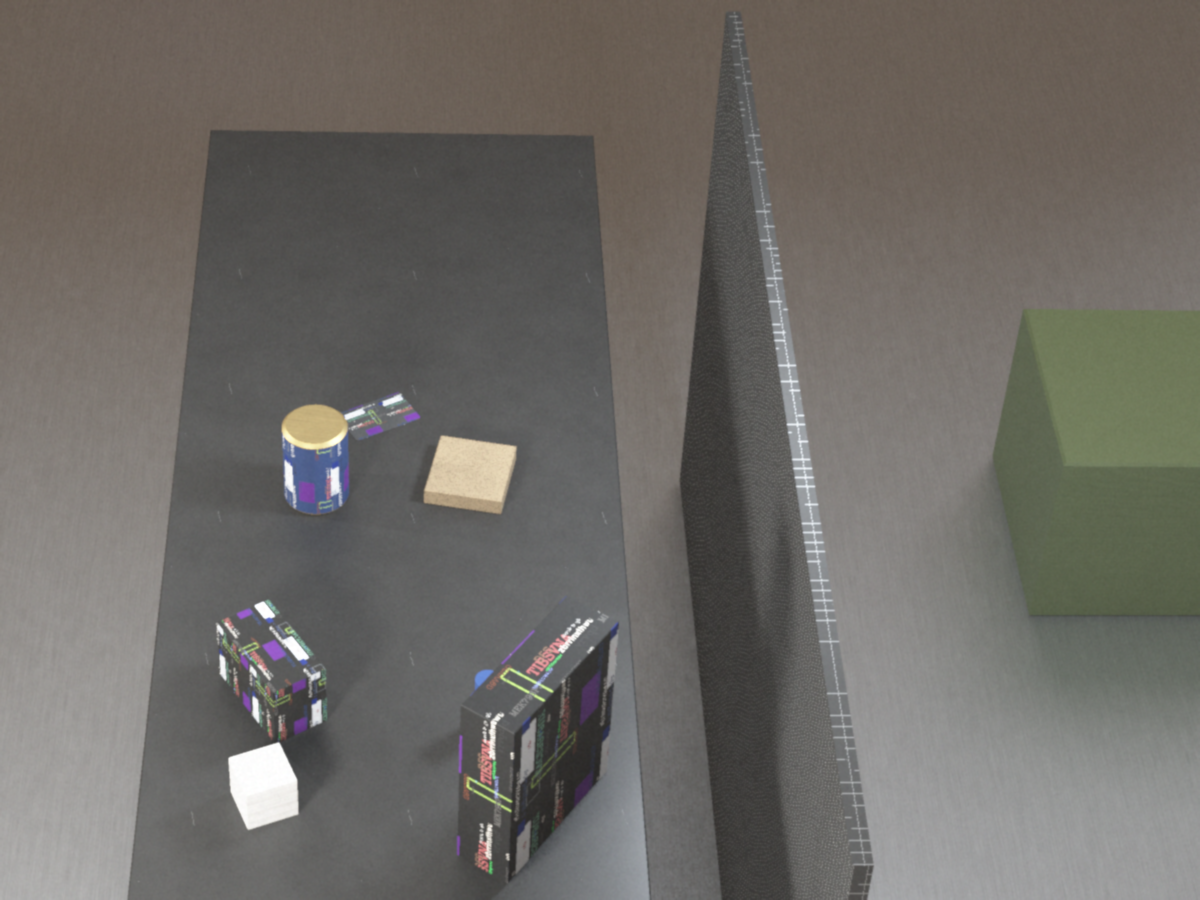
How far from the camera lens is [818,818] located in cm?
260.1

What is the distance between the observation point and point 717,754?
3.483m

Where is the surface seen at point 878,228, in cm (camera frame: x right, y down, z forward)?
(48.4, -38.5, 451.2)

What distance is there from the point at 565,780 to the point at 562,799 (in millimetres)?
27

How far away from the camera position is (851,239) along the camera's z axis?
448.5 centimetres

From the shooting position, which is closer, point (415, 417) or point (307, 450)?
point (307, 450)

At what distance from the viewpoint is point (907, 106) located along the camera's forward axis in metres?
4.788

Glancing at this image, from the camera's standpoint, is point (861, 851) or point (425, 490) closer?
point (861, 851)

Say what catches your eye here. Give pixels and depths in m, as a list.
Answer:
- card (379,416): 3.106 m

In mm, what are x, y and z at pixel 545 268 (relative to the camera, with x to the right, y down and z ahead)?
(-70, -233, 3332)

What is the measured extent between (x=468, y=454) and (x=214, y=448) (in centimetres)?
30.0

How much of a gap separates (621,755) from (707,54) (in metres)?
2.401

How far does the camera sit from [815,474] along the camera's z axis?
404.0 cm

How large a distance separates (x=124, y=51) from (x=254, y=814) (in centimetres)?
248.5

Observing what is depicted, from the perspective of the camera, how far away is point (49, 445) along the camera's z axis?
4000 mm

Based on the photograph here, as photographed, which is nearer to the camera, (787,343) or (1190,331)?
(787,343)

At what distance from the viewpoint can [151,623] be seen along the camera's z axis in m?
3.736

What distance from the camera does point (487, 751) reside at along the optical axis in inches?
98.11
